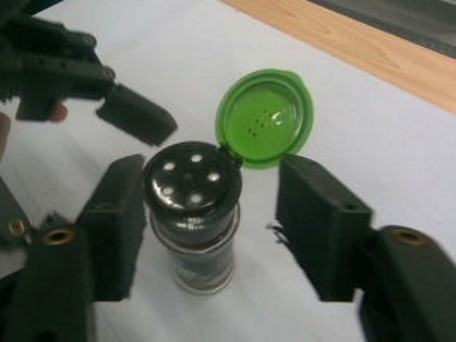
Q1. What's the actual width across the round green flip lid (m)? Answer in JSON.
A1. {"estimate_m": 0.039}

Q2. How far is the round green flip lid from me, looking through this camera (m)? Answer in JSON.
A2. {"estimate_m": 0.134}

